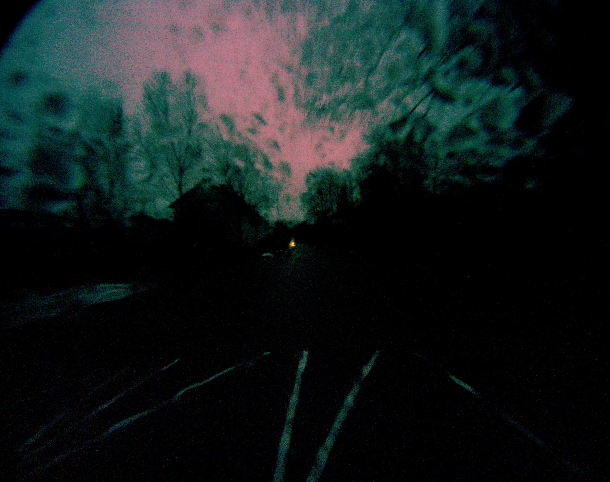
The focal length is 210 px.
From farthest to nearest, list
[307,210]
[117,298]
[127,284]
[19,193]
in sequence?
[307,210], [19,193], [127,284], [117,298]

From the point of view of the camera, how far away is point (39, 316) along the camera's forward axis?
4804mm

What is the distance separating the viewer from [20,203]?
17.8 metres

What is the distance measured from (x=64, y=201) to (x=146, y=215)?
343 inches

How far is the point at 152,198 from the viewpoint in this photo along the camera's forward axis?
77.1 ft

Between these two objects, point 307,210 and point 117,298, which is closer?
point 117,298

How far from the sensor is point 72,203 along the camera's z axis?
69.8 ft

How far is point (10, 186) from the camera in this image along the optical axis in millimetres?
19038

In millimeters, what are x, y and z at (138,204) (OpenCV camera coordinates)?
(-17158, -4000, 21850)

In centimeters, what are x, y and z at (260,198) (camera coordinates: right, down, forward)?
(-430, -428, 2027)

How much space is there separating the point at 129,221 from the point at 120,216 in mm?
2632

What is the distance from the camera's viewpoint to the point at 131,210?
2217cm

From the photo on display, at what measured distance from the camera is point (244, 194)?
62.5ft

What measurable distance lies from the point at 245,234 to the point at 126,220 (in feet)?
43.1

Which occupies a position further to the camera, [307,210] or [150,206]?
[307,210]

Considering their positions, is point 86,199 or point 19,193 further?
point 86,199

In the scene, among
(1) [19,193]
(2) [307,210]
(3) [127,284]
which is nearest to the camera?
(3) [127,284]

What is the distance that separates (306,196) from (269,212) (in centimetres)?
4533

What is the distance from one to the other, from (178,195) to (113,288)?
18203 millimetres

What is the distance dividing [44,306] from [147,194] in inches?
773

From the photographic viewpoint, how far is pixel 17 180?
18852 millimetres

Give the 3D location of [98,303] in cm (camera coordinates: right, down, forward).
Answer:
(-568, 164, 585)

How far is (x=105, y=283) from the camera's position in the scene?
9.52 metres
